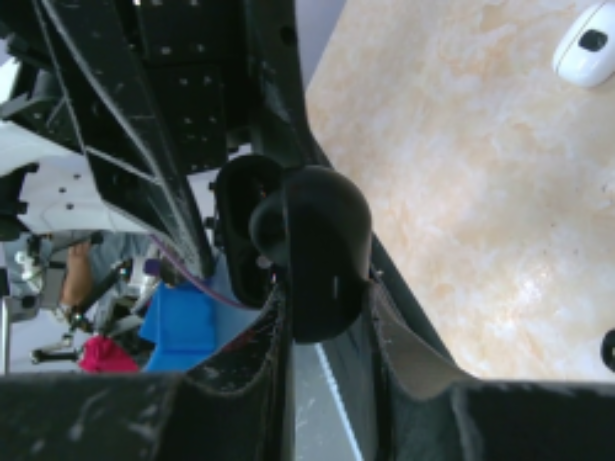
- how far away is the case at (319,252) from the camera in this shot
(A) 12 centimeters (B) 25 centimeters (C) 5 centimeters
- A
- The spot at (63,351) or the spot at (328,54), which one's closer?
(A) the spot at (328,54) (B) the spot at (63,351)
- A
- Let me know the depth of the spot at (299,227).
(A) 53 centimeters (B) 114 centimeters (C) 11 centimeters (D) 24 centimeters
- C
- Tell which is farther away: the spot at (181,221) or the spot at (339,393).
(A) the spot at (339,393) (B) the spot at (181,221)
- A
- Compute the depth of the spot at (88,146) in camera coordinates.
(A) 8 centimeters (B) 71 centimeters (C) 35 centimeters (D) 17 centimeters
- D
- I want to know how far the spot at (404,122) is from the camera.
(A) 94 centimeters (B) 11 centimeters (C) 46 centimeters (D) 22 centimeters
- C
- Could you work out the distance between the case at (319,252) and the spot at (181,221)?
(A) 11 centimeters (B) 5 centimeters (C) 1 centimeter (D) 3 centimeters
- B
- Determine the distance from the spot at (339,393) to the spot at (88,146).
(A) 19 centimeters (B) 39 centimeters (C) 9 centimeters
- B
